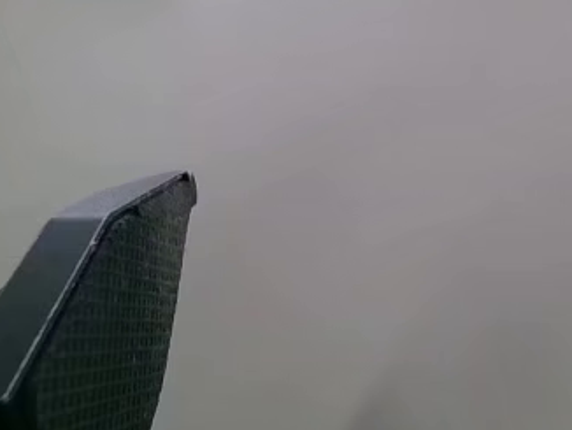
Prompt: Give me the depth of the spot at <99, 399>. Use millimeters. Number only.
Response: 71

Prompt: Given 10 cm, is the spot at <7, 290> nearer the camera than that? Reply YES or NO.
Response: YES

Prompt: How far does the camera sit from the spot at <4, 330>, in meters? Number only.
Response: 0.064

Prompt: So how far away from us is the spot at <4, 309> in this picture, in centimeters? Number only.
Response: 6.6

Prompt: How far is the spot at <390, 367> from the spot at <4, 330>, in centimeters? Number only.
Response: 9.2

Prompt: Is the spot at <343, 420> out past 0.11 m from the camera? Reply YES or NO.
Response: YES

